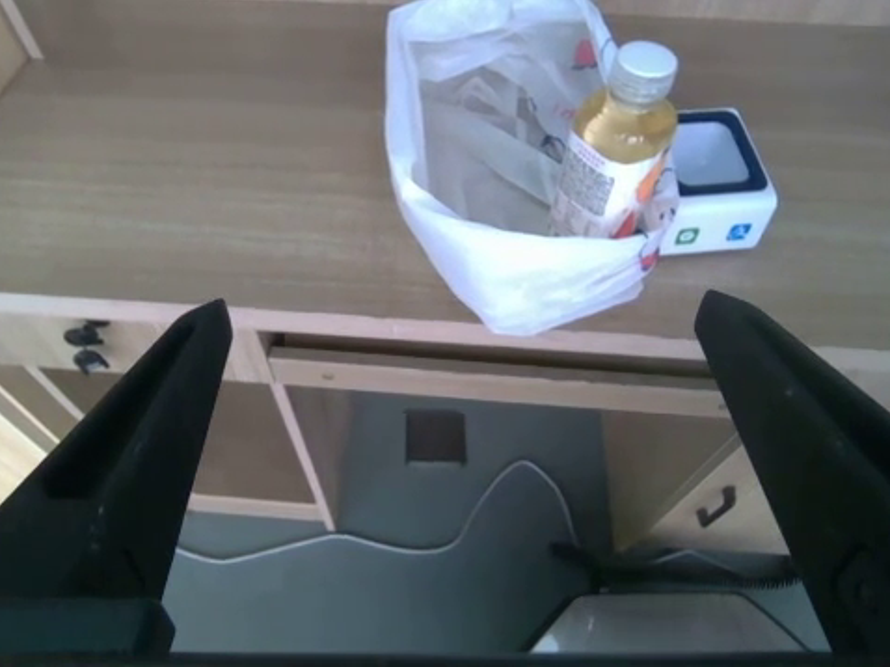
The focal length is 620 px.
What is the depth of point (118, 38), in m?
0.653
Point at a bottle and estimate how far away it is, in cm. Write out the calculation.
Pixel: (624, 120)
Opposite edges: (571, 127), (663, 158)
Span in pixels = sqrt((663 - 571)^2 + (158 - 127)^2) = 97 px
Physical span: about 6.0 cm
Depth = focal length * physical span / span in pixels = 620 * 6.0 / 97 = 38.4 cm
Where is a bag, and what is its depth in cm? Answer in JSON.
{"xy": [498, 71], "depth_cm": 57.5}
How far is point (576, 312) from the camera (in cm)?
41.3
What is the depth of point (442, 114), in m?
0.557
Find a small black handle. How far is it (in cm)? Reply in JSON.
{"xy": [708, 517], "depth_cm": 75.3}
